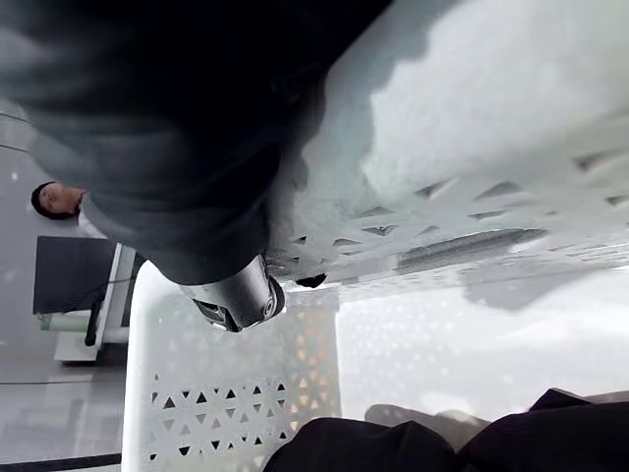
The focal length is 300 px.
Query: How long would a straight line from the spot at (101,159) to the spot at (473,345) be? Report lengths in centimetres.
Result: 25.6 centimetres
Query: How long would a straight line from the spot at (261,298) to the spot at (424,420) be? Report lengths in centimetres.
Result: 23.6 centimetres
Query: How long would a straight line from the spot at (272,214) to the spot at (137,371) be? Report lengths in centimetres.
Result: 16.2 centimetres
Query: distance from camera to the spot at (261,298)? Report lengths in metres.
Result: 0.088 metres
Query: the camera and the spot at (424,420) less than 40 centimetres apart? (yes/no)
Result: yes
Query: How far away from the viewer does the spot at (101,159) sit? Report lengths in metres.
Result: 0.046 metres
